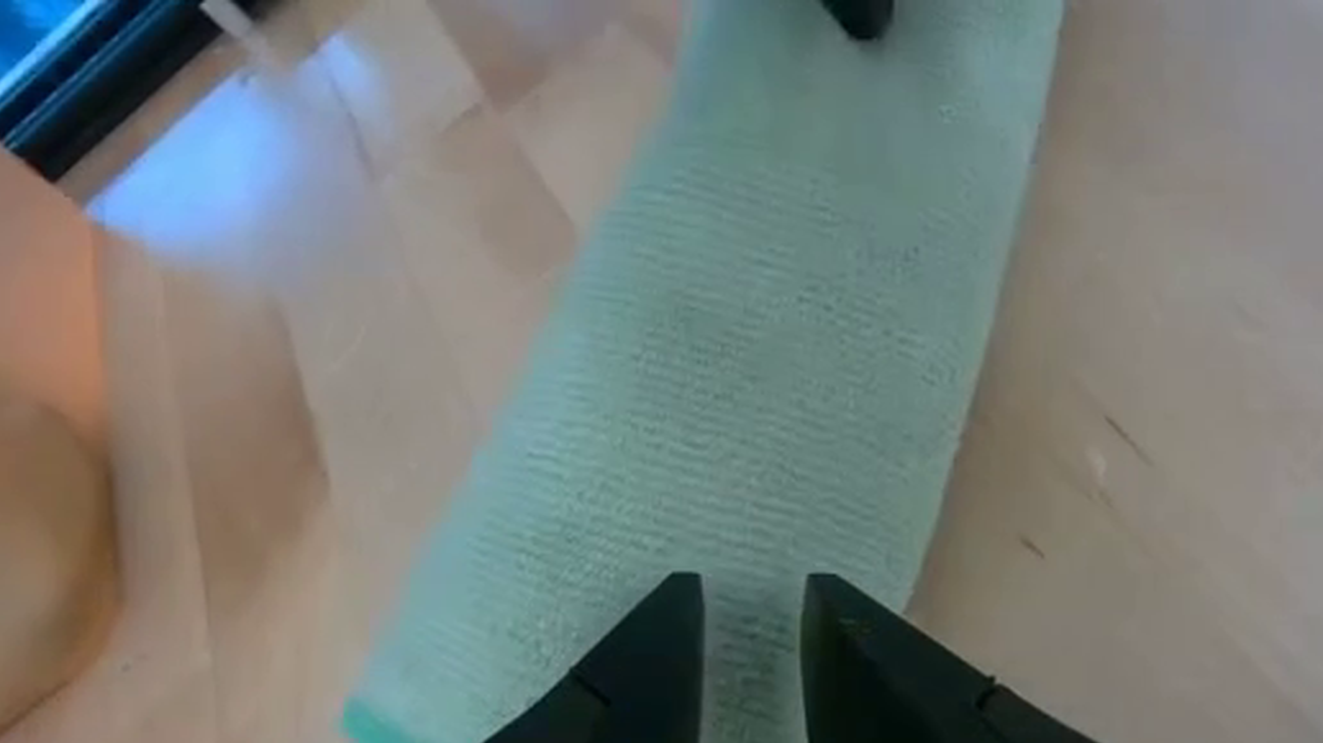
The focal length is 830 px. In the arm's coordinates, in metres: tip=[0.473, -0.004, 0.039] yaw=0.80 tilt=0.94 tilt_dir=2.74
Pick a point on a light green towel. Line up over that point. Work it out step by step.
Light green towel: at (719, 444)
Where the gripper would land: (781, 634)
Gap right in the picture ≈ -0.007 m
Gap up in the picture ≈ 0.028 m
Picture right, in the arm's axes = (cos(yaw), sin(yaw)) = (cos(0.80), sin(0.80)) = (0.697, 0.717)
Picture up, in the arm's axes = (-sin(yaw), cos(yaw)) = (-0.717, 0.697)
Move = gap right × picture right + gap up × picture up = -0.007 × (0.697, 0.717) + 0.028 × (-0.717, 0.697) = (-0.025, 0.014) m
New position = tip + move = (0.473, -0.004) + (-0.025, 0.014) = (0.448, 0.010) m
Distance to move = √((-0.025)² + 0.014²) = 0.029 m
Lined up already (within 0.02 m)? 0.029 ≥ 0.02, so no
